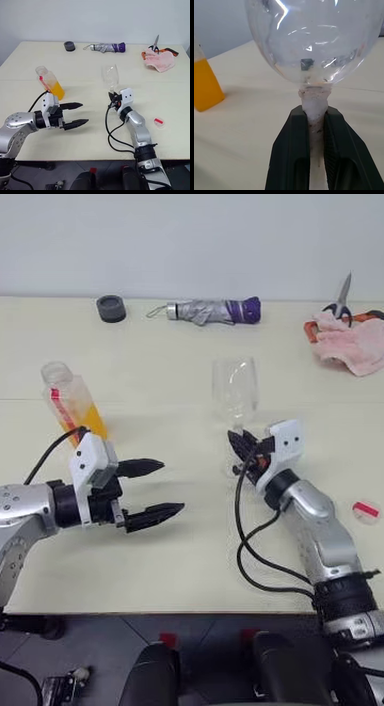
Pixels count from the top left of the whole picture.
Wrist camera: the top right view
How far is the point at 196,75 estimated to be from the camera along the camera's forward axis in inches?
10.66

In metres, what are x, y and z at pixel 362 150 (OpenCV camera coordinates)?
(0.029, 0.022, 0.061)

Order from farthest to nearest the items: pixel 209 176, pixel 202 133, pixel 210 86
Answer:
pixel 210 86 → pixel 202 133 → pixel 209 176

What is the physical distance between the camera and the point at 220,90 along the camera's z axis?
305 millimetres

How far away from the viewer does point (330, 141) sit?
6.6 centimetres

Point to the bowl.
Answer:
[315,39]

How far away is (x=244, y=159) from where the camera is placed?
0.168m

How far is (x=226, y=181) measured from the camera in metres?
0.150

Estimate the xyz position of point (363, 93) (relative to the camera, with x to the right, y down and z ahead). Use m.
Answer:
(0.107, -0.002, 0.219)

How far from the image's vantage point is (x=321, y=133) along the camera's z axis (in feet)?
0.265

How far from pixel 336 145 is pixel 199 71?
0.280m

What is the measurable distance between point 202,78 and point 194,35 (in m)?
0.074

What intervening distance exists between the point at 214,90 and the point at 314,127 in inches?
10.44

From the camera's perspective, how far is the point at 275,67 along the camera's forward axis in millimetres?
95

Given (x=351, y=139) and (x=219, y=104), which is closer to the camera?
(x=351, y=139)

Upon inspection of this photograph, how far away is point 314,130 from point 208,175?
14.0 cm

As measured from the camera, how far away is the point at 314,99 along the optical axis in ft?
0.253

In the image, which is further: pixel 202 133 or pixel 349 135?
pixel 202 133
